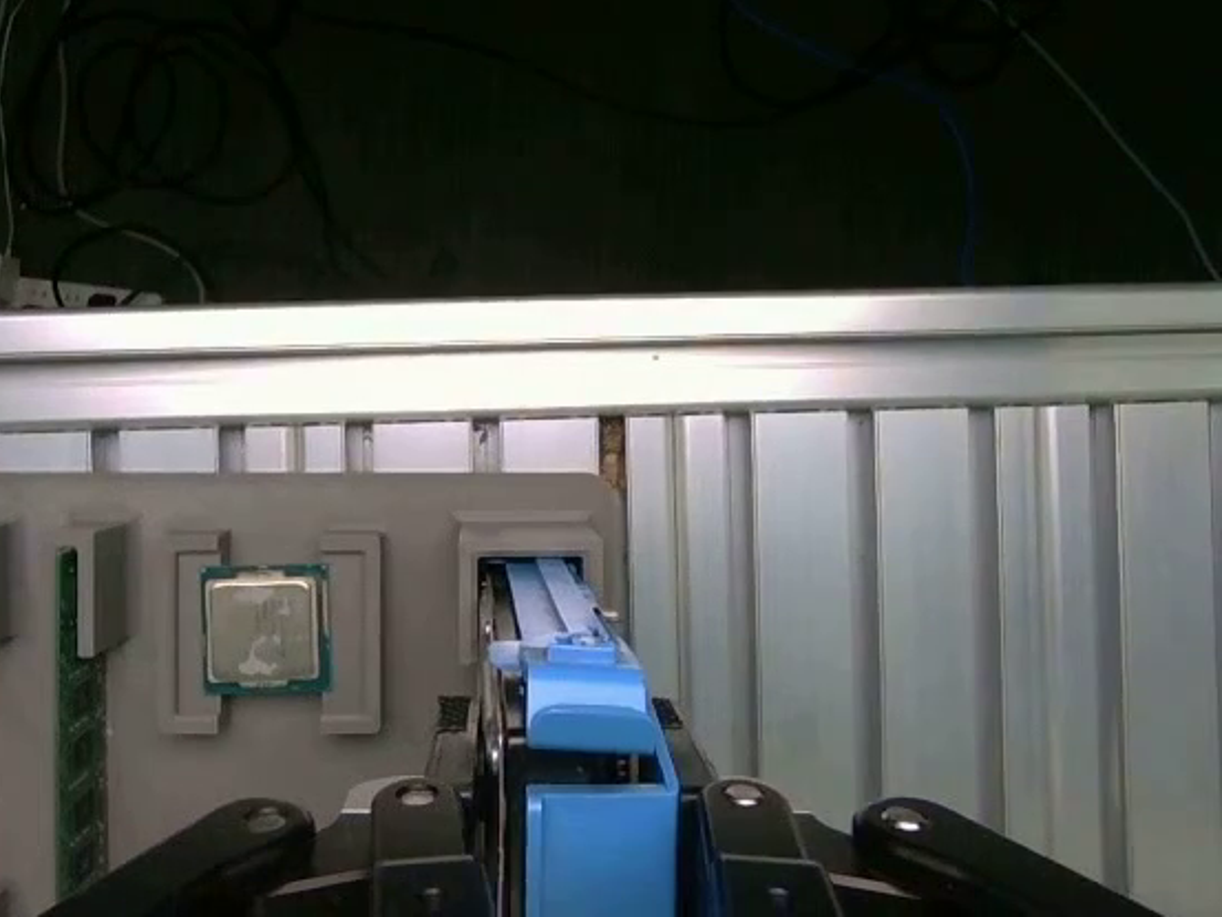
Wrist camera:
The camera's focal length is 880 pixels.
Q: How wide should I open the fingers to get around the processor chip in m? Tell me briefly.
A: About 0.035 m, judging by the image.
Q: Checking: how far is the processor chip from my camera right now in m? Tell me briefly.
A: It's about 0.253 m away.
